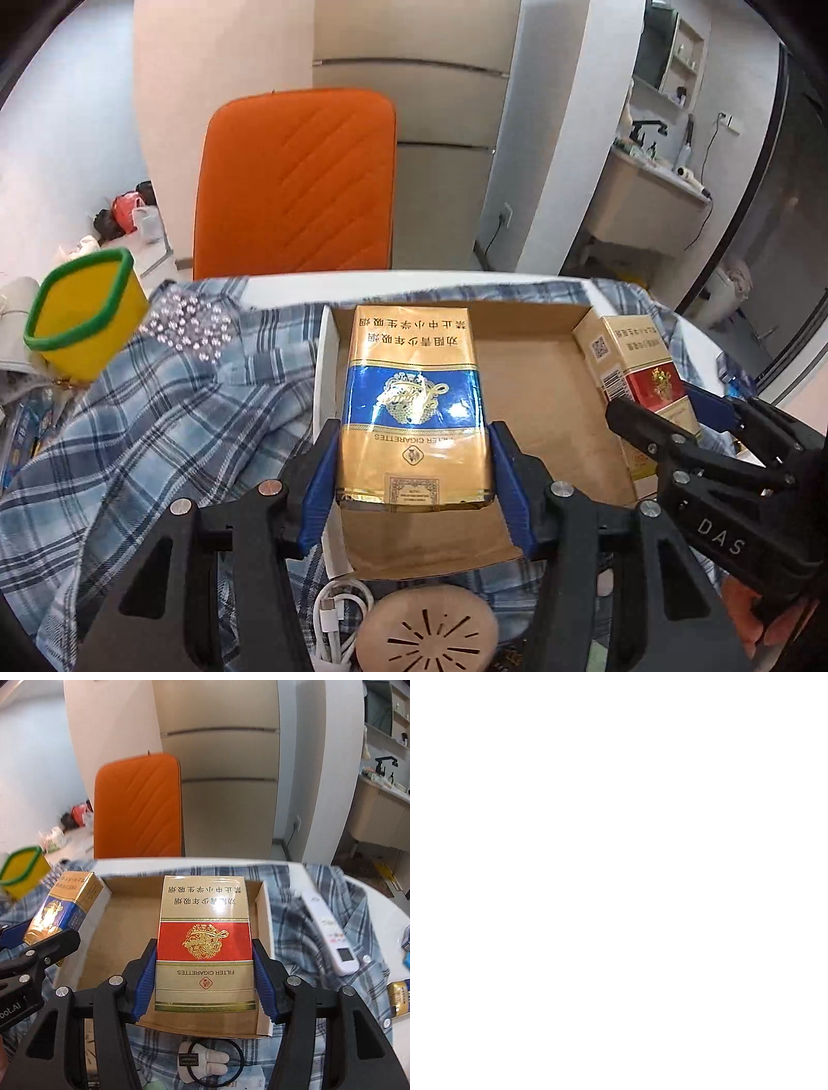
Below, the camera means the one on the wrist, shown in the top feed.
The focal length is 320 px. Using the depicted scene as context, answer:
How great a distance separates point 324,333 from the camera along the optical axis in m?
0.208

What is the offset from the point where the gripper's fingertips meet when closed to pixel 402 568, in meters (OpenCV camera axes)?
(-0.006, 0.098, 0.024)

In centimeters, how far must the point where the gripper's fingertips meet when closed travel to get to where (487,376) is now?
13.5

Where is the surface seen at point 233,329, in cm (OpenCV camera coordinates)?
(-16.0, -1.3, 25.3)

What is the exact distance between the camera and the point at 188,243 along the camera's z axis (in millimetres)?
1332

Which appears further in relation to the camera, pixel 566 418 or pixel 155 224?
pixel 155 224

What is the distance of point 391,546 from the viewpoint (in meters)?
0.166

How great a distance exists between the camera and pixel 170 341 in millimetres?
209

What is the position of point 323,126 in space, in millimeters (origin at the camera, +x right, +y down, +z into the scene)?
(-126, -306, 358)

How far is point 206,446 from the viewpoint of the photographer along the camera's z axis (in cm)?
17.4

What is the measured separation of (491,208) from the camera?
1394 mm

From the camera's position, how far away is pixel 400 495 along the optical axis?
0.094 m

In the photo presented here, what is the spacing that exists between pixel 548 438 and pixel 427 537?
118 millimetres

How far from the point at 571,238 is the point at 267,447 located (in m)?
1.322

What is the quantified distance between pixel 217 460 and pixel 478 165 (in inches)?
37.11

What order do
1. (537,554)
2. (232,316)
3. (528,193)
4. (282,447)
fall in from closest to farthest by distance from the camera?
(537,554)
(282,447)
(232,316)
(528,193)

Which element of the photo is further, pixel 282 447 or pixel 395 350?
pixel 282 447

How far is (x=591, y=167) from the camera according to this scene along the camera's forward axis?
89.1 centimetres

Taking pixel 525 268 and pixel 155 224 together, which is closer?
pixel 525 268

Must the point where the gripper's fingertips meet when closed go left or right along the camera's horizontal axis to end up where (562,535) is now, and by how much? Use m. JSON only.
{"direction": "right", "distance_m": 0.035}

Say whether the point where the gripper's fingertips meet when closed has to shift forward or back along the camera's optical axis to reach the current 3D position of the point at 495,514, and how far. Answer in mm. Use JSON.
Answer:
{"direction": "forward", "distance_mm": 54}

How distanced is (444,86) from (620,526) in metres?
0.907

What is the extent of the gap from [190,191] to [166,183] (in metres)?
0.147

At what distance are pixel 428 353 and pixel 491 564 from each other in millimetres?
114

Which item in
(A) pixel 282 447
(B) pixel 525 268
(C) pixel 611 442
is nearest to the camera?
(A) pixel 282 447

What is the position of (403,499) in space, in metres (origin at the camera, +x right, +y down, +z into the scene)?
(-0.003, 0.049, 0.093)

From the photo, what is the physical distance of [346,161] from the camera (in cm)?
38.1
